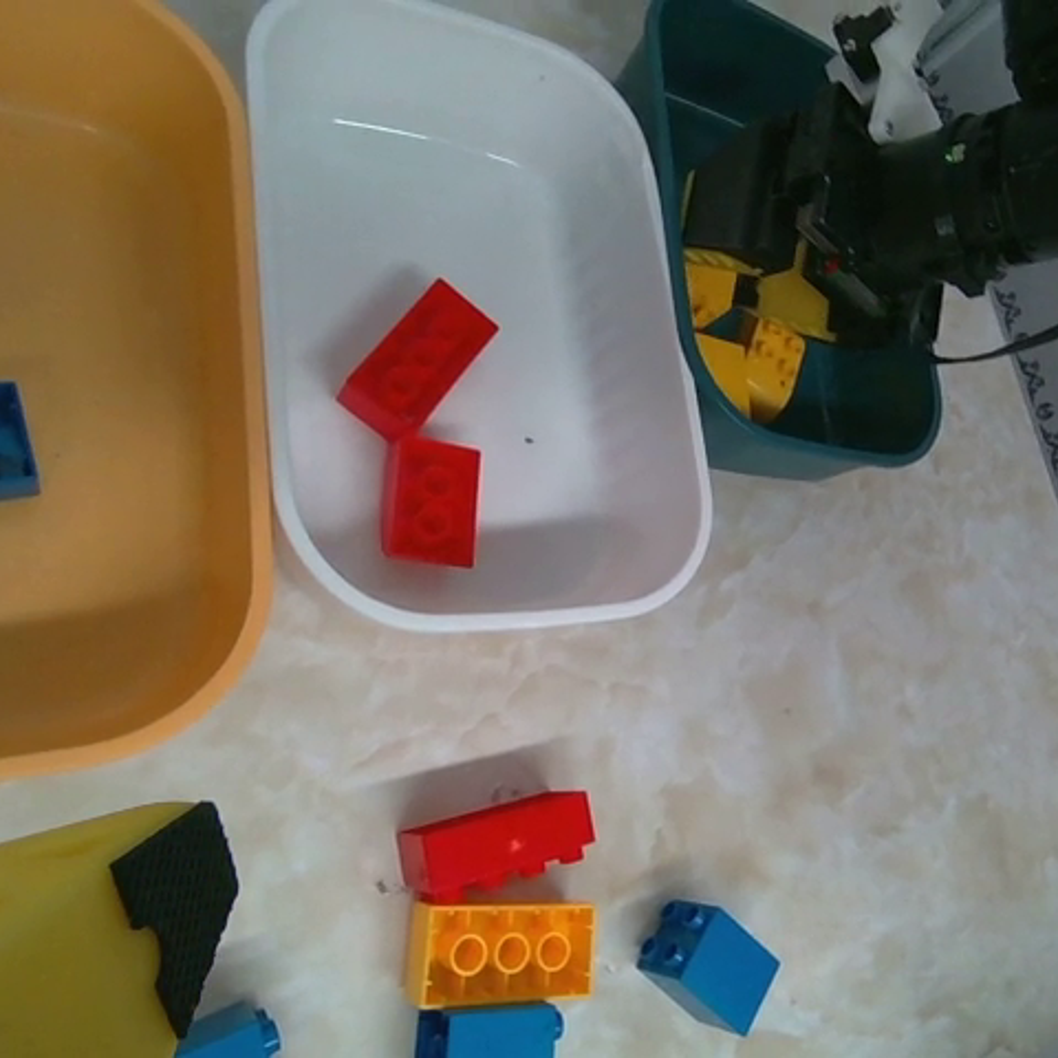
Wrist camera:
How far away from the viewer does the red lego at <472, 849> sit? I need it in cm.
roughly 29.5 cm
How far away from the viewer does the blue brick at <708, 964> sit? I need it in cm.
roughly 32.9 cm
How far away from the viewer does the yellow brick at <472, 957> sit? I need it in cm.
roughly 29.6 cm
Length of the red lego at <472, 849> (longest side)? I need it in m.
roughly 0.068 m
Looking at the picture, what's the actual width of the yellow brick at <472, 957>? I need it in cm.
roughly 3.2 cm
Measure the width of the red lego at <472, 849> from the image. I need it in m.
roughly 0.023 m
